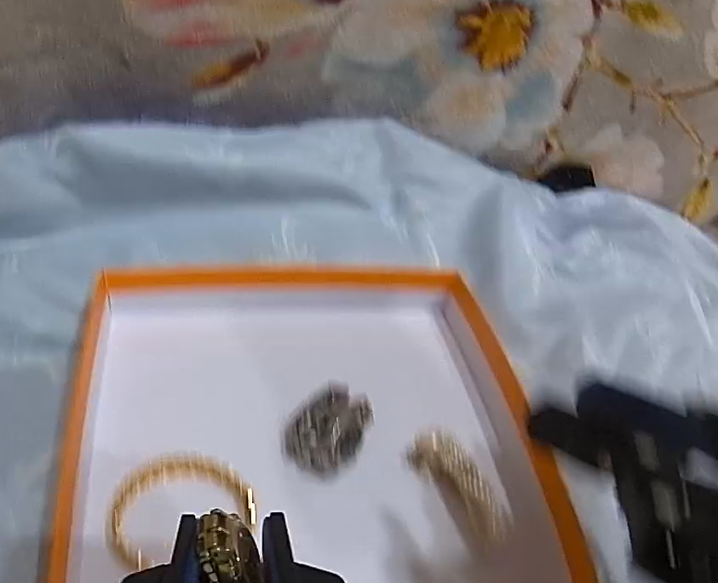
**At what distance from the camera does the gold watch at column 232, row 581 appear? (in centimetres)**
10.1

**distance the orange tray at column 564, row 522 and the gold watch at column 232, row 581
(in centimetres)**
15.9

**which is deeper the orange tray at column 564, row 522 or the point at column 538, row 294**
point at column 538, row 294

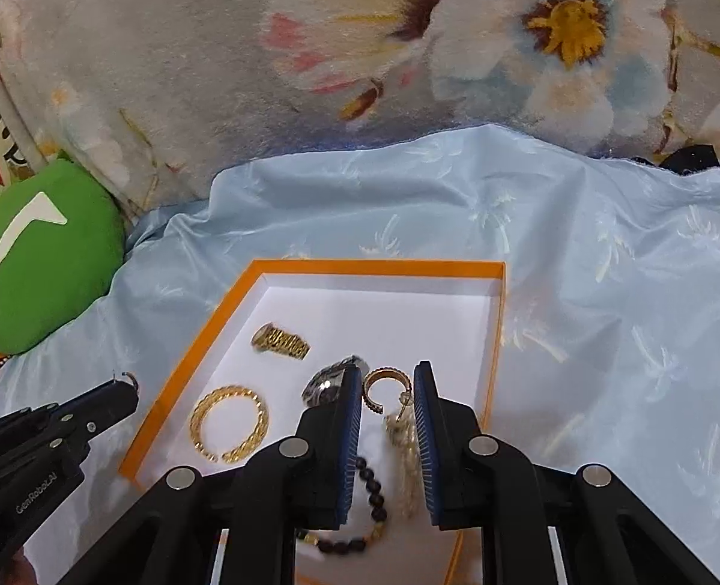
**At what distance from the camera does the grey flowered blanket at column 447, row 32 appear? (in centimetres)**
23.7

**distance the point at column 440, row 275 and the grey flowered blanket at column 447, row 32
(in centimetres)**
19.7

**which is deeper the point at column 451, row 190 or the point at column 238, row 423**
point at column 451, row 190

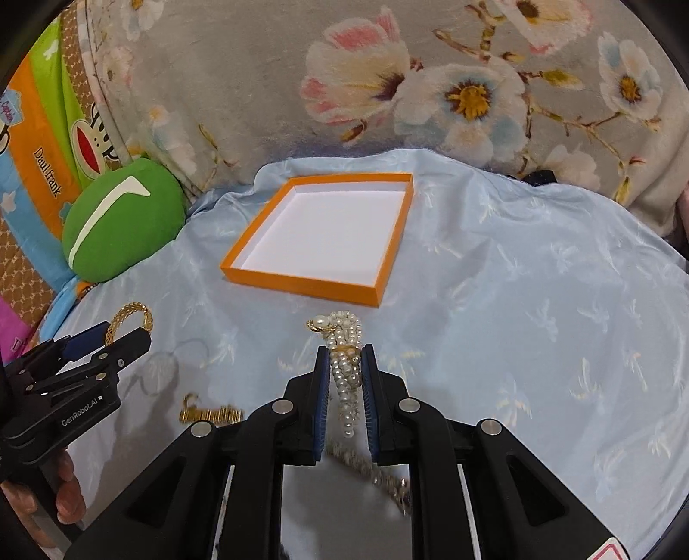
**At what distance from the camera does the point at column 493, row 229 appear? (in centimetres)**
28.9

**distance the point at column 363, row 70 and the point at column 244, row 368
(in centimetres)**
41.3

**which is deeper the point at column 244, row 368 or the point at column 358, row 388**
point at column 244, row 368

